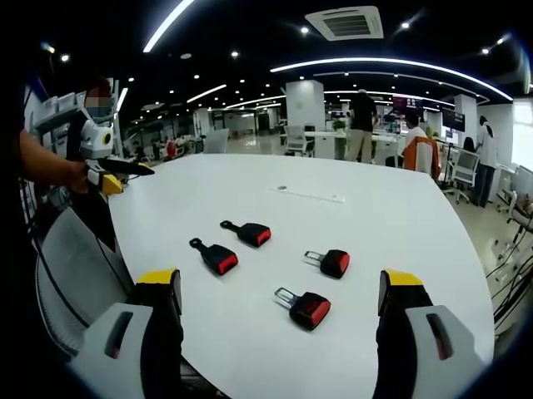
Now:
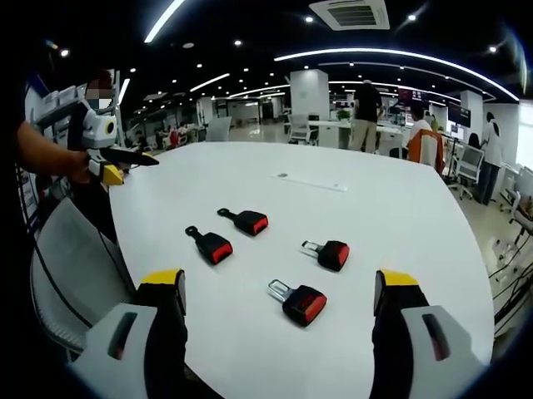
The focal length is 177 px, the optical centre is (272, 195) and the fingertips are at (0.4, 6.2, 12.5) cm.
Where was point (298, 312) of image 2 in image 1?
[305, 316]
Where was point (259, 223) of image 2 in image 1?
[262, 235]
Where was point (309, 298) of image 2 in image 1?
[314, 303]
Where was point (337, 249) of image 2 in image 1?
[338, 258]
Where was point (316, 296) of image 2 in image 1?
[321, 301]
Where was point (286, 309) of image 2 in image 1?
[293, 315]
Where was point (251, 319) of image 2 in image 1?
[259, 325]
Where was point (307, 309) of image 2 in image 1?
[313, 314]
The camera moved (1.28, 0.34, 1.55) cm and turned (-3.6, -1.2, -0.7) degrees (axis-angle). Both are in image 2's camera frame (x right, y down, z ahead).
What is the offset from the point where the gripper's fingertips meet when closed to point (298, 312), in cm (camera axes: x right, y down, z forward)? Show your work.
In image 1: (305, 316)
Lens distortion: too large to triangulate
Estimated depth ~ 19.3 cm
Right of the camera ~ 3.4 cm
Down from the camera ~ 15.2 cm
From the fingertips = (right, down, depth) - fingertips = (3.4, 15.2, 19.3) - (0.4, 6.2, 12.5) = (3.0, 9.0, 6.8) cm
Between the fingers? no
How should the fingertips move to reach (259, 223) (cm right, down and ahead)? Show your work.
In image 1: (262, 235)
Lens distortion: small
Without the rotation = (262, 235) rotated by (3.6, 1.2, 0.7) degrees = (265, 223)
Shift in x = 265 - 259 = 6 px, too small to triangulate
Estimated depth ~ 38.6 cm
Right of the camera = (x - centre x) * depth / focal length = (259 - 272) * 38.6 / 177 = -2.8 cm
Down from the camera = (y - centre y) * depth / focal length = (223 - 195) * 38.6 / 177 = 6.1 cm
From the fingertips = (right, down, depth) - fingertips = (-2.8, 6.1, 38.6) - (0.4, 6.2, 12.5) = (-3.2, -0.1, 26.1) cm
Between the fingers? no
